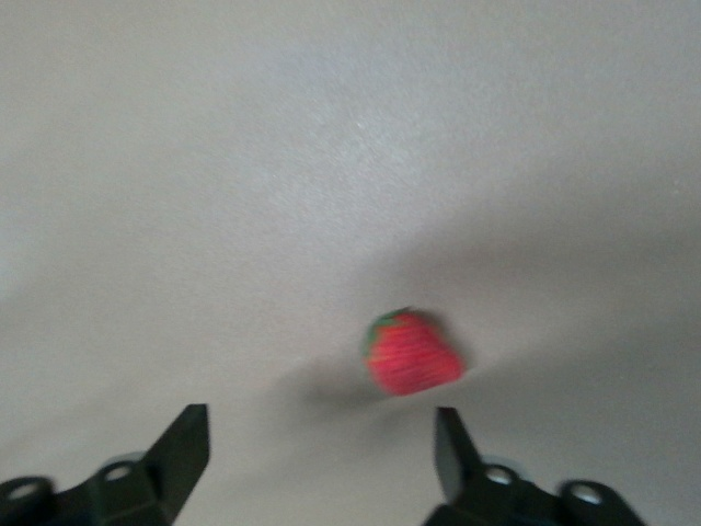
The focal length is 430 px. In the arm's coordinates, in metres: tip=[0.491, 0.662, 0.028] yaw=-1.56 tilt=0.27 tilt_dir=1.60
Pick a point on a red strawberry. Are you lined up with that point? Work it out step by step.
Red strawberry: pixel (410, 361)
Spot straight below the gripper: (349, 384)
Gap right in the picture ≈ 0.030 m
Gap up in the picture ≈ 0.018 m
Picture right, in the arm's axes = (cos(yaw), sin(yaw)) = (cos(-1.56), sin(-1.56)) = (0.011, -1.000)
Picture up, in the arm's axes = (-sin(yaw), cos(yaw)) = (1.000, 0.011)
Move = gap right × picture right + gap up × picture up = 0.030 × (0.011, -1.000) + 0.018 × (1.000, 0.011) = (0.018, -0.030) m
Target = tip + move = (0.491, 0.662) + (0.018, -0.030) = (0.509, 0.632) m
Length of the move = √(0.018² + (-0.030)²) = 0.035 m
Lined up (within 0.02 m)? 0.035 ≥ 0.02, so no
